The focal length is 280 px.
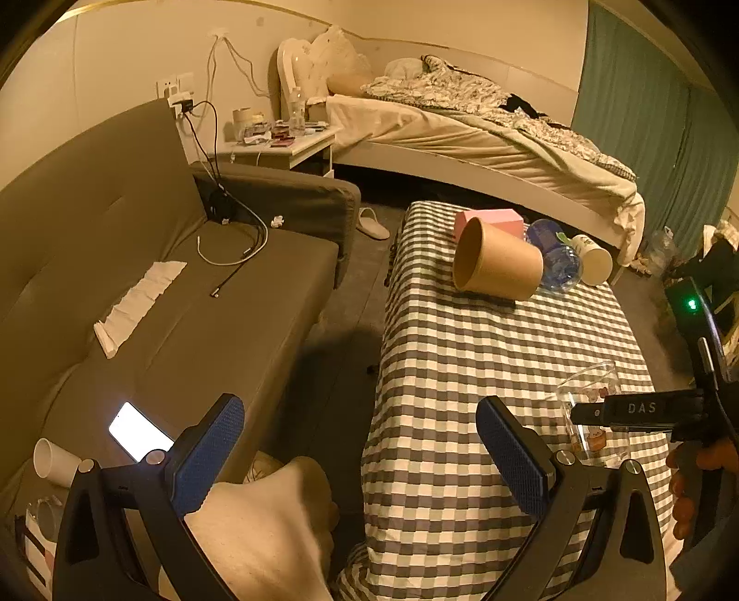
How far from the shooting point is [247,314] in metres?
0.549

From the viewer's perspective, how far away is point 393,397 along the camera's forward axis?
0.237 m

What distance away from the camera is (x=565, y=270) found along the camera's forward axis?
0.317 metres

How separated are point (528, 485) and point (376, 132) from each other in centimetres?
145.9

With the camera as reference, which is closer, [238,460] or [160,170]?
[238,460]

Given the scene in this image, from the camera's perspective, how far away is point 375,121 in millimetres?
1141

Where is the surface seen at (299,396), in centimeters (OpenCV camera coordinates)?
(-16.9, 22.4, 77.0)

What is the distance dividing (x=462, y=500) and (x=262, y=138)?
3.753 feet

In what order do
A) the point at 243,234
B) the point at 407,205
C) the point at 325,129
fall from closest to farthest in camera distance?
the point at 243,234, the point at 325,129, the point at 407,205

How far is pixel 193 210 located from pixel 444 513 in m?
0.933

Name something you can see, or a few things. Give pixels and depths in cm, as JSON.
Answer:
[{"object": "lit phone", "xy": [138, 430], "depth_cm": 34.8}, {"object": "grey sofa", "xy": [161, 287], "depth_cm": 57.4}, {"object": "cup", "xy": [587, 393], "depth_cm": 23.6}]

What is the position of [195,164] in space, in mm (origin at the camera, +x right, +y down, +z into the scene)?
(-541, -500, 724)

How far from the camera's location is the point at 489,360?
10.29 inches

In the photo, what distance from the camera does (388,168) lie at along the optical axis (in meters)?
1.276

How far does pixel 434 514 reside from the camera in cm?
16.7

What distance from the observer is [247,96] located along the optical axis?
3.005 feet

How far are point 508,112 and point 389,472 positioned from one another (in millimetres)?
1757

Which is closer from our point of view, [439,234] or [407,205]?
[439,234]
